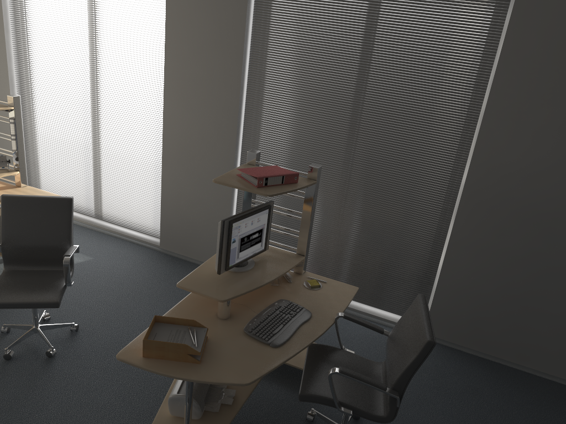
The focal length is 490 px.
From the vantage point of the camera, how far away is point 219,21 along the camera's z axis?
4.18 m

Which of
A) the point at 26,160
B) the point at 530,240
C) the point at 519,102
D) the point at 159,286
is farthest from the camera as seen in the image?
the point at 26,160

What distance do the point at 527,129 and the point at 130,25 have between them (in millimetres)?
3561

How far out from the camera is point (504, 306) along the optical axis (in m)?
3.99

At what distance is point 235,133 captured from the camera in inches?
175

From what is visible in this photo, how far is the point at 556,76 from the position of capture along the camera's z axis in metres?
3.35

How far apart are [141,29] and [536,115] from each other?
3556 millimetres

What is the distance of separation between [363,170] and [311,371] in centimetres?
187

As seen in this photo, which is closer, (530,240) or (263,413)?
(263,413)

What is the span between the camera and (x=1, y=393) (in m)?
3.20

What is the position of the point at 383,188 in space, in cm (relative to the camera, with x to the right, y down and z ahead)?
(85, -20, 414)

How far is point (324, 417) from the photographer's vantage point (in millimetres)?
3211

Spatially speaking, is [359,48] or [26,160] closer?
[359,48]

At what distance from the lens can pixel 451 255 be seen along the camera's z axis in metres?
4.03

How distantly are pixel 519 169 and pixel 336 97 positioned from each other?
59.7 inches

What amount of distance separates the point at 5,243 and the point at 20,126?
130 centimetres

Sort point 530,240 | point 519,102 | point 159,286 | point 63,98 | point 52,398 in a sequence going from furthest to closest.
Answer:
point 63,98 → point 159,286 → point 530,240 → point 519,102 → point 52,398

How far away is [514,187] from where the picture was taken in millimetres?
3676

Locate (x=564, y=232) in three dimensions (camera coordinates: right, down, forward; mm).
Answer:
(2087, 150, 3640)

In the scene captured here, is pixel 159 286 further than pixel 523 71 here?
Yes

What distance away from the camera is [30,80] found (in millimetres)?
5291

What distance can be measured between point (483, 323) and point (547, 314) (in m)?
0.49

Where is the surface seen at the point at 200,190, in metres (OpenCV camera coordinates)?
(-0.80, -0.21, 4.80)
